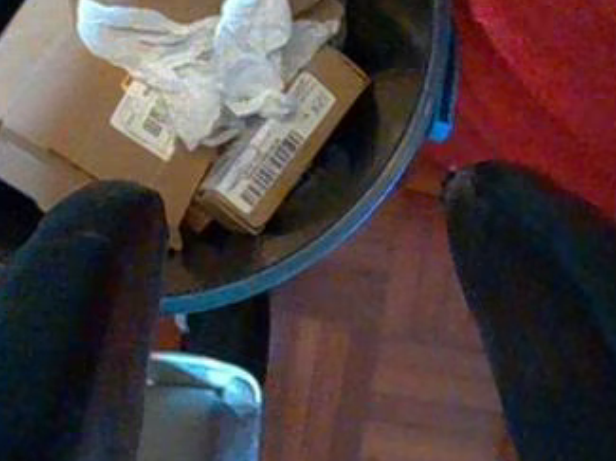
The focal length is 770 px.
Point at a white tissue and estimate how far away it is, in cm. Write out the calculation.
Position in the image: (220, 69)
Endpoints: (133, 75), (338, 28)
Size in the image = sqrt((338 - 133)^2 + (75 - 28)^2) = 210 px
Actual size ≈ 14.1 cm
Depth = focal length * actual size / size in the image = 770 * 14.1 / 210 = 51.7 cm
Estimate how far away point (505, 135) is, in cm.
46.5
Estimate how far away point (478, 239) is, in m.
0.094
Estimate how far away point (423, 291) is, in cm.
64.9
